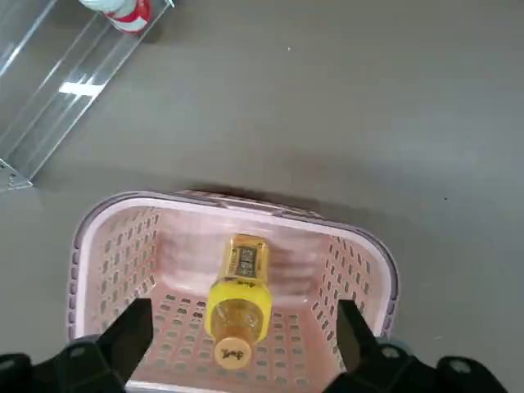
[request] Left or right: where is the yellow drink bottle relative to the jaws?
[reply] Left.
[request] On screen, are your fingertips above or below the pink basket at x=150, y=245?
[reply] Below.
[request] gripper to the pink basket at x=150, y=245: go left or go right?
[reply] Left.
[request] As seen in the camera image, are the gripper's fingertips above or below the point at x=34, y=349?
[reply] Above.
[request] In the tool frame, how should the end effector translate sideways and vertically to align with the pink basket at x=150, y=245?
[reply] 5.8 in left, 1.7 in down.
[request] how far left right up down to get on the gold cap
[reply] 0.7 in left, 3.0 in down.
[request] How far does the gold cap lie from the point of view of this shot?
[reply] 9.7 in.
